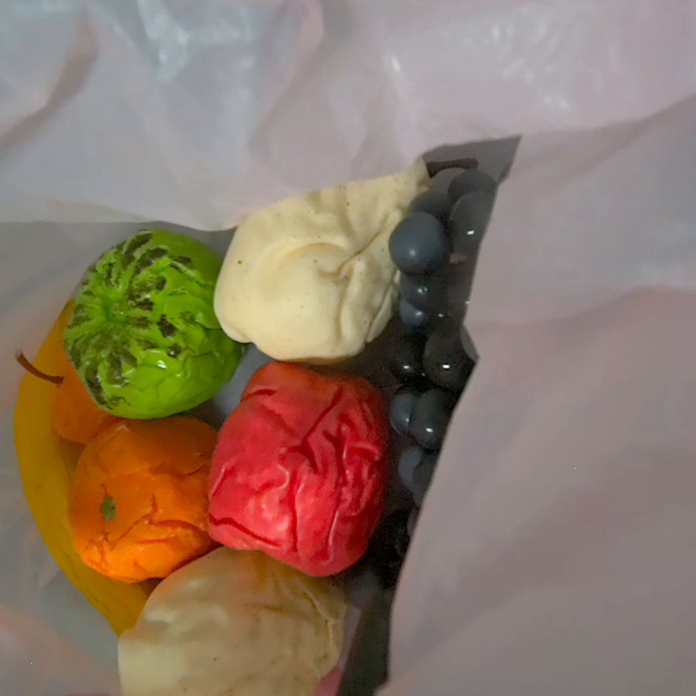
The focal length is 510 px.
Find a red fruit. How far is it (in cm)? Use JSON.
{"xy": [302, 462], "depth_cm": 16.0}
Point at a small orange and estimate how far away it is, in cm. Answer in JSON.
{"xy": [139, 484], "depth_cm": 20.3}
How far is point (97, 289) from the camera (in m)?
0.205
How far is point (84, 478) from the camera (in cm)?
21.1
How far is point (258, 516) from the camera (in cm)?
16.5
